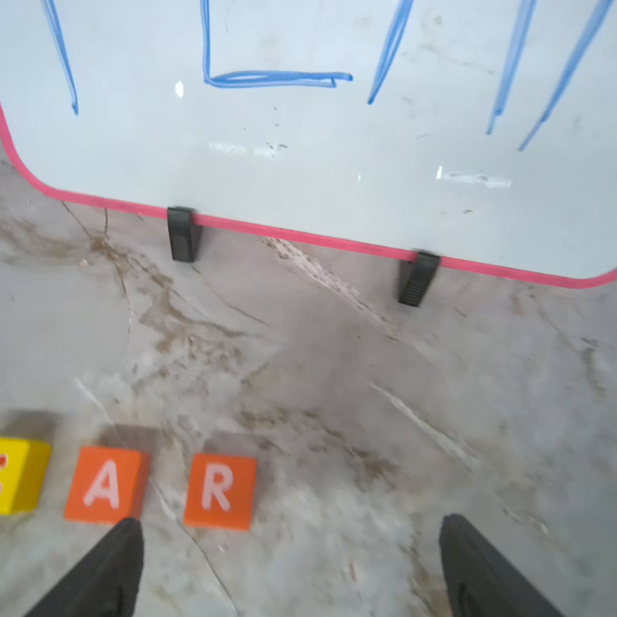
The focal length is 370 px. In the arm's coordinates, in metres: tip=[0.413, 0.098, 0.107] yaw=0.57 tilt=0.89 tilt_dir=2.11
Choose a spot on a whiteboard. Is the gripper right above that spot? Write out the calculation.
Whiteboard: pixel (344, 141)
Where the gripper would land: (287, 521)
Error right in the image ≈ 0.024 m
Error up in the image ≈ 0.158 m
Image right, in the arm's axes = (cos(yaw), sin(yaw)) = (cos(0.57), sin(0.57)) = (0.842, 0.540)
Image up, in the arm's axes = (-sin(yaw), cos(yaw)) = (-0.540, 0.842)
Move = error right × image right + error up × image up = 0.024 × (0.842, 0.540) + 0.158 × (-0.540, 0.842) = (-0.065, 0.146) m
Target = tip + move = (0.413, 0.098) + (-0.065, 0.146) = (0.348, 0.244) m
Distance to move = √((-0.065)² + 0.146²) = 0.160 m
Lined up (within 0.02 m)? 0.160 ≥ 0.02, so no
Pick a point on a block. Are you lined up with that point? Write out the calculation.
Block: pixel (103, 485)
Where the gripper would land: (287, 521)
Error right in the image ≈ -0.085 m
Error up in the image ≈ 0.014 m
Image right, in the arm's axes = (cos(yaw), sin(yaw)) = (cos(0.57), sin(0.57)) = (0.842, 0.540)
Image up, in the arm's axes = (-sin(yaw), cos(yaw)) = (-0.540, 0.842)
Move = error right × image right + error up × image up = -0.085 × (0.842, 0.540) + 0.014 × (-0.540, 0.842) = (-0.079, -0.034) m
Target = tip + move = (0.413, 0.098) + (-0.079, -0.034) = (0.334, 0.064) m
Distance to move = √((-0.079)² + (-0.034)²) = 0.086 m
Lined up (within 0.02 m)? 0.086 ≥ 0.02, so no
